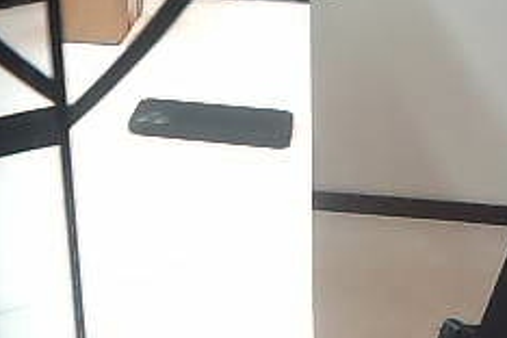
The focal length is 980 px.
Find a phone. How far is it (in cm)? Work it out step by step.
Position in the image: (183, 120)
Opposite edges: (133, 115), (291, 130)
Span in pixels = sqrt((291 - 133)**2 + (130 - 115)**2) = 159 px
Actual span ~ 16.2 cm
Depth = focal length * actual span / span in pixels = 980 * 16.2 / 159 = 99.8 cm
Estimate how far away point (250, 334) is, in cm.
67.0
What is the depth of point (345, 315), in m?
1.98
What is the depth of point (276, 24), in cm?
132.8
